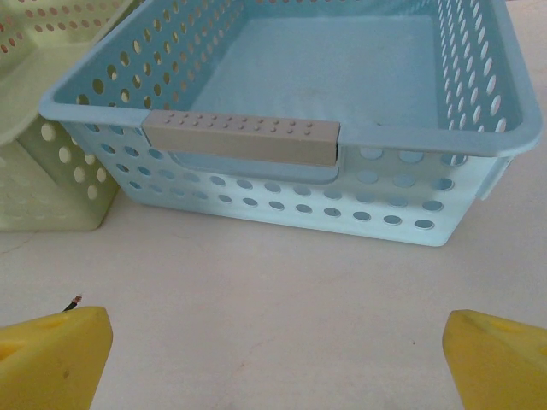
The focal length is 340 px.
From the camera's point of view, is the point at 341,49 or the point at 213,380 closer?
the point at 213,380

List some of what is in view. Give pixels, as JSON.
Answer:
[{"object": "blue basket", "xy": [308, 120]}]

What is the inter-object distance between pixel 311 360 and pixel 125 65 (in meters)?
0.196

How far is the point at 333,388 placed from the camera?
5.56 inches

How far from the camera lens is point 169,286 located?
18.2cm

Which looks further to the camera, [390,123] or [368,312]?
[390,123]

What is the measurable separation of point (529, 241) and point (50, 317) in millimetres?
207

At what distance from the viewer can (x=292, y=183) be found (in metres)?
0.153

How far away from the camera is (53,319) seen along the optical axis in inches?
3.20

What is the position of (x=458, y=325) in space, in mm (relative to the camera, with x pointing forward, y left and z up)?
(88, -49, -32)

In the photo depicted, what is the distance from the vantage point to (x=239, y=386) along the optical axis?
146 millimetres

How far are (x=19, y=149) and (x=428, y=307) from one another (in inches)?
7.97

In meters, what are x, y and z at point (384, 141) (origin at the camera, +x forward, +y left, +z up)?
(0.115, -0.039, 0.022)

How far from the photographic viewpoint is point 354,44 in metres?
0.309

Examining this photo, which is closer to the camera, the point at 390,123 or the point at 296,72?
the point at 390,123

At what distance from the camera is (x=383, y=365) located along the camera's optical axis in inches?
5.68

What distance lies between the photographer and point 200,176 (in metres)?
0.169

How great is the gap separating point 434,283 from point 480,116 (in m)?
0.081
